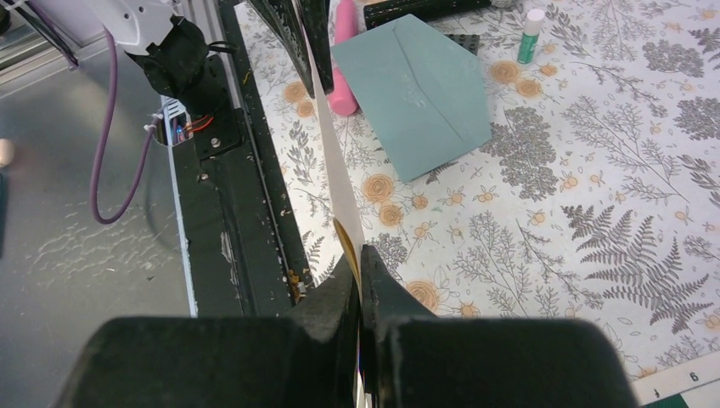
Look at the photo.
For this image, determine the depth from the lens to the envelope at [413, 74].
Around 49.2 cm
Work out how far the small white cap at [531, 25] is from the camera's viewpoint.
Around 43.0 cm
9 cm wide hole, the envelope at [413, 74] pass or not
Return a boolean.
False
